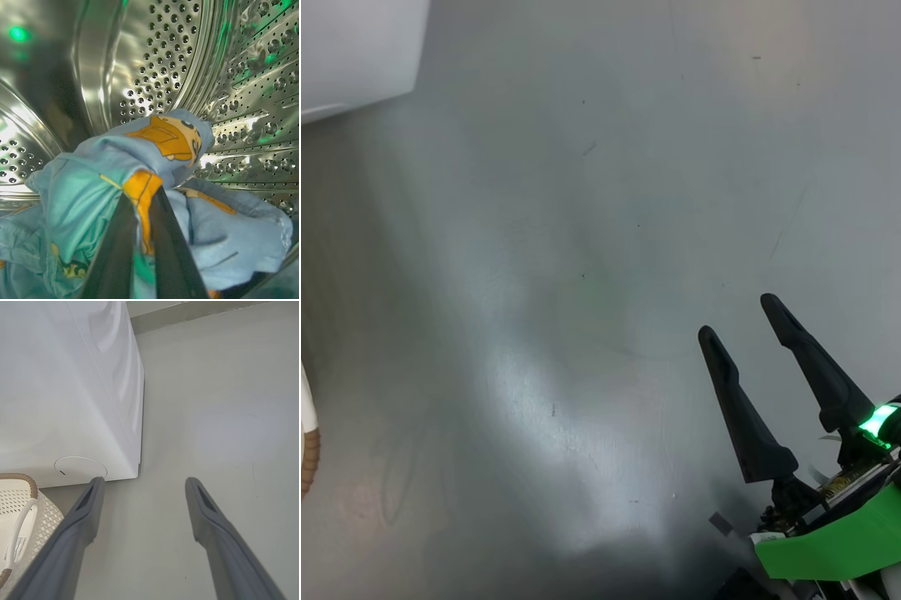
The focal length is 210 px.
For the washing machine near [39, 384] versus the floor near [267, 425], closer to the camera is the washing machine.
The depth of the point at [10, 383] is 232 mm.
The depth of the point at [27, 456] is 359 mm.
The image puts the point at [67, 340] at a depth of 217 mm.
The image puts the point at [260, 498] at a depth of 359 mm.
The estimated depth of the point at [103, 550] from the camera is 374 mm.
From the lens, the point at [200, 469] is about 422 mm away.
